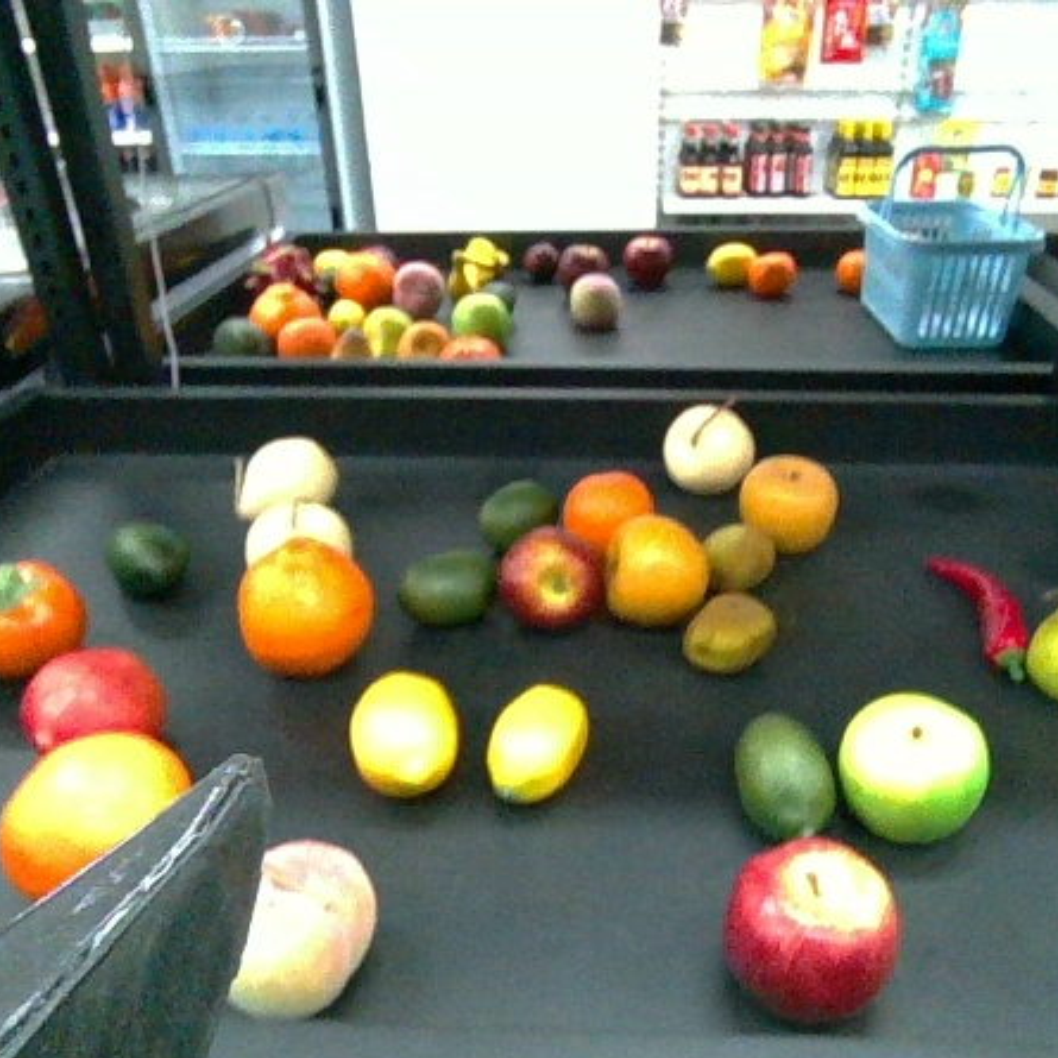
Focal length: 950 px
Operator: After turning this image 90 degrees to the left, is the orange located at (x=307, y=595) in the top or bottom half? Format: JSON
Robot: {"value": "bottom"}
Operator: Held up as a printed transparency and seen from its printed side, which side of the red chili pepper located at (x=1004, y=631) would the orange located at (x=307, y=595) be on, left or right? Format: JSON
Robot: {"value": "left"}
Operator: Where would the red chili pepper located at (x=1004, y=631) land, bottom or top, once the image is given a quarter-turn counterclockwise? Format: JSON
Robot: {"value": "top"}
Operator: After releasing the green apple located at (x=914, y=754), which way in the camera image should the wrist move to get to the lemon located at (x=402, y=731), right or left? Format: JSON
Robot: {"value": "left"}
Operator: A vertical line starts at the photo's centre and slides sideways. To cross the green apple before reaching a side edge, which way should it slide, left or right? Format: JSON
Robot: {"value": "right"}
